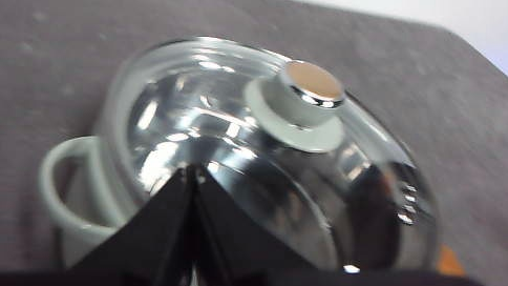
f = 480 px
Please say if the lid at (282,135) is on the left or right of the tool. right
Would a 7.6 cm advance of the TCP along its approach vector fall short of the lid at (282,135)? (yes/no) yes
